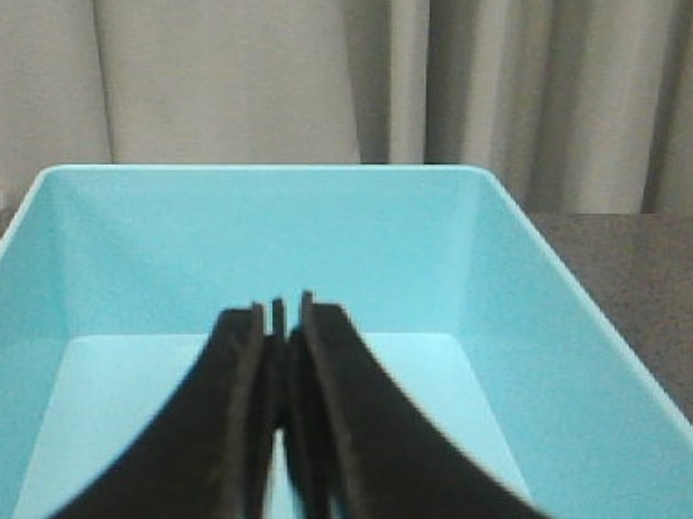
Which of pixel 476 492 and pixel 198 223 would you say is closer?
pixel 476 492

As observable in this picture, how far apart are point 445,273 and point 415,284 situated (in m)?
0.017

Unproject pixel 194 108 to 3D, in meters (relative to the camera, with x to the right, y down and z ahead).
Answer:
(-0.113, -0.112, 0.657)

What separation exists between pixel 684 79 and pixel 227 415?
2.289 ft

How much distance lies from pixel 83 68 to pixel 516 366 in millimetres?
373

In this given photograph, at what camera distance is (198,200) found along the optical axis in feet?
1.560

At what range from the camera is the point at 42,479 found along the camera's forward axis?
39.8 centimetres

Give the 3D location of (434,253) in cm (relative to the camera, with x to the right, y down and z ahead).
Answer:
(4.9, -0.4, 50.6)

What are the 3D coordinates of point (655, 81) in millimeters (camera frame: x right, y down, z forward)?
(232, -135, 687)

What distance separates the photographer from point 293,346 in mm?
123

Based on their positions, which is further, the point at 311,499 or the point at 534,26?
the point at 534,26

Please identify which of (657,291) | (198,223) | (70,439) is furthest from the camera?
(657,291)

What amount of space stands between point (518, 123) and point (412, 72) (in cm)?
11.3

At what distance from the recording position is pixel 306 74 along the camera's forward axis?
2.107 ft

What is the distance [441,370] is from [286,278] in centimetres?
9.7

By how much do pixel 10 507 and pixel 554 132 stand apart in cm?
50.9

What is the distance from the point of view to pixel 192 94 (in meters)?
0.651

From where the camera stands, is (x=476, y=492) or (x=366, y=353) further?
(x=366, y=353)

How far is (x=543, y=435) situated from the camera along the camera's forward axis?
39.7cm

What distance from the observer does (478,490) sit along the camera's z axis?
7.7 centimetres

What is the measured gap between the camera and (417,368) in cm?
49.5

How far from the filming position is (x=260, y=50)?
631 millimetres

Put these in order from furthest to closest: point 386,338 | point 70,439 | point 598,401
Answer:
1. point 386,338
2. point 70,439
3. point 598,401
